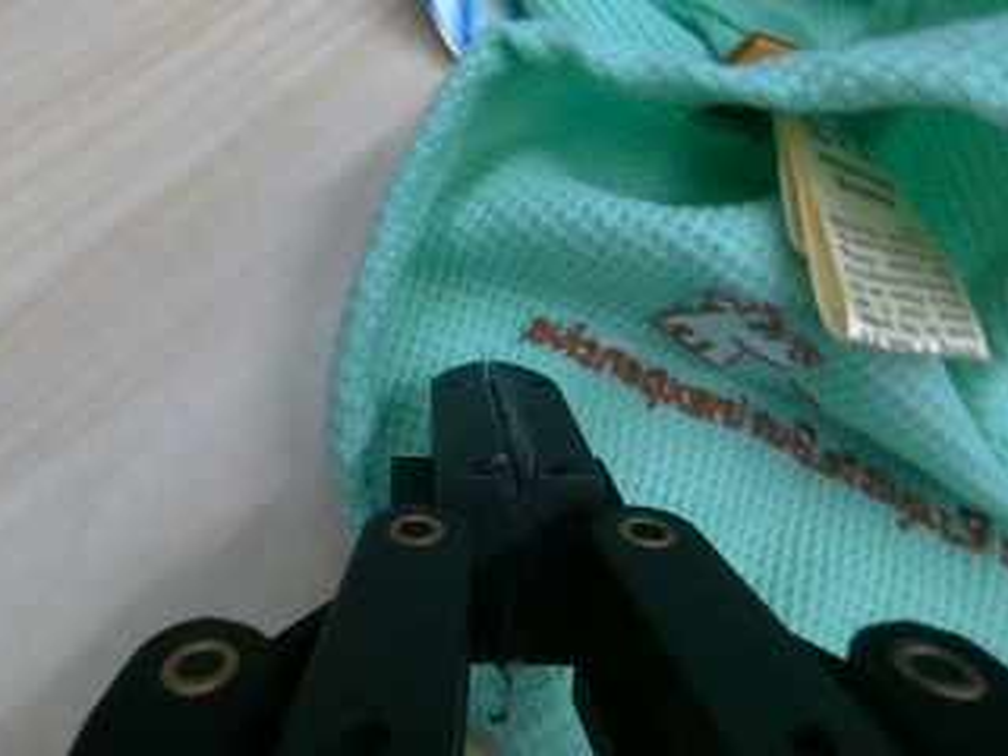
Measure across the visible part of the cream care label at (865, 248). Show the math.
Real span ≈ 3.7 cm
Endpoints: (799, 117), (918, 354)
Span in the image = sqrt((918 - 799)^2 + (354 - 117)^2) = 265 px
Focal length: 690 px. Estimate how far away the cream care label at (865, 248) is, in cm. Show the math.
Depth = focal length * real span / span in the image = 690 * 3.7 / 265 = 9.6 cm
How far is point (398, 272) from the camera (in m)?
0.096
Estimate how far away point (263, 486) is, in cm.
10.9
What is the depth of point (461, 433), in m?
0.084
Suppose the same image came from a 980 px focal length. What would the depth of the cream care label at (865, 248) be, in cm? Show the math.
Depth = focal length * real span / span in the image = 980 * 3.7 / 265 = 13.7 cm
